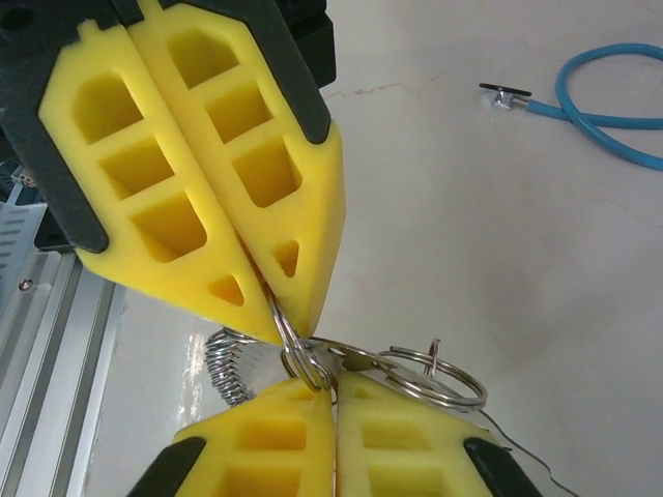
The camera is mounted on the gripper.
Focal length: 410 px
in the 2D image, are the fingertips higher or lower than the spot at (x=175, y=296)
lower
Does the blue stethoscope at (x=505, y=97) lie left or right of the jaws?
right
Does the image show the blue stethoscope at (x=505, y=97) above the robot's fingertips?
yes
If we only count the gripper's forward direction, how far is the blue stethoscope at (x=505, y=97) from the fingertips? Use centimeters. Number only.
31.7
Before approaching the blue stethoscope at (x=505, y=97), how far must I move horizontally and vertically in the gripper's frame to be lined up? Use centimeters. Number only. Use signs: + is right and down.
(15.3, -3.0)
